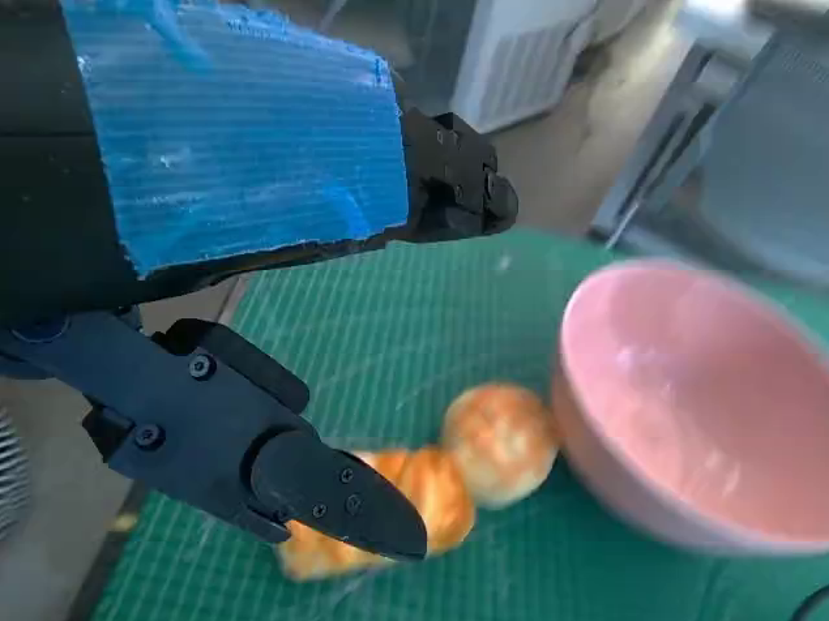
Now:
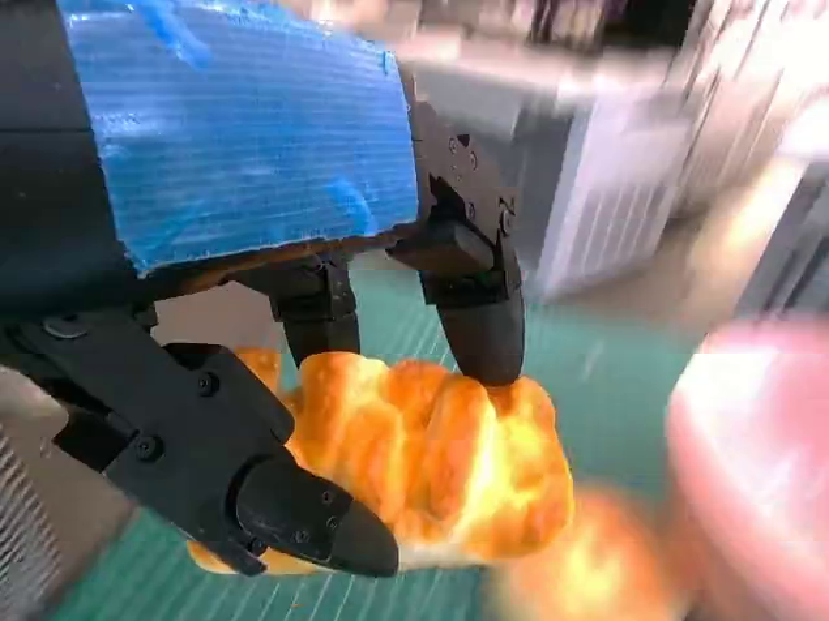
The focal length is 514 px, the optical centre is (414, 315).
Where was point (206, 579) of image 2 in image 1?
hidden
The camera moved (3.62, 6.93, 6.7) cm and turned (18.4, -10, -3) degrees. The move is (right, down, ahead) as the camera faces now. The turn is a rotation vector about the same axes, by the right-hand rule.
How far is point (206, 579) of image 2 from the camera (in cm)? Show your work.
Match in image 1: hidden, so can't triangulate
Estimated depth: about 25.2 cm
